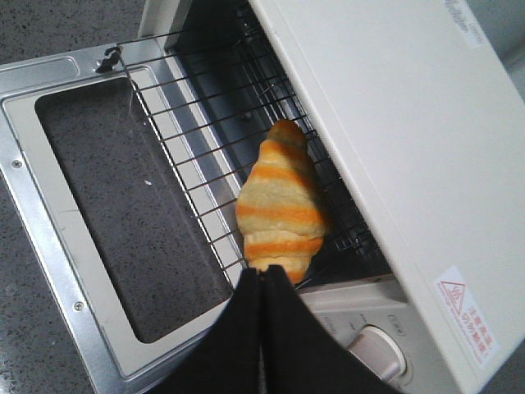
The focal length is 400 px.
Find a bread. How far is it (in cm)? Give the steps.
Pixel: (281, 213)
Edges: (244, 184), (327, 216)
Apparent size = √((327 − 244)² + (216 − 184)²) = 89 px
Actual size ≈ 7.0 cm
Depth = focal length × actual size ÷ apparent size = 400 × 7.0 ÷ 89 = 31.5 cm
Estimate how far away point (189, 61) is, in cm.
40.8
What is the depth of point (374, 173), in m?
0.247
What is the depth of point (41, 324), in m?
0.309
